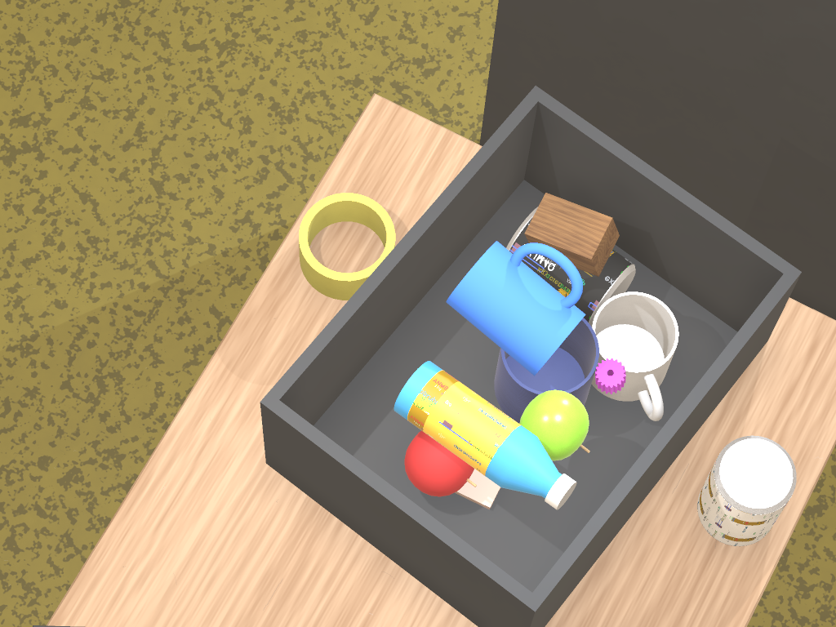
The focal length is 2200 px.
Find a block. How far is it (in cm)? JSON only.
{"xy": [574, 233], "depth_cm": 204.1}
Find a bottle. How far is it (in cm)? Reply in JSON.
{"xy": [481, 435], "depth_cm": 193.0}
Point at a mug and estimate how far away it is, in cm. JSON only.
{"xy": [519, 303], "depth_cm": 196.1}
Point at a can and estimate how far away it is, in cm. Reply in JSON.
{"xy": [746, 491], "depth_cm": 196.5}
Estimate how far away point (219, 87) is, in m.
3.051
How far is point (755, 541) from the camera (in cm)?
205.3
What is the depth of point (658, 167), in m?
2.823
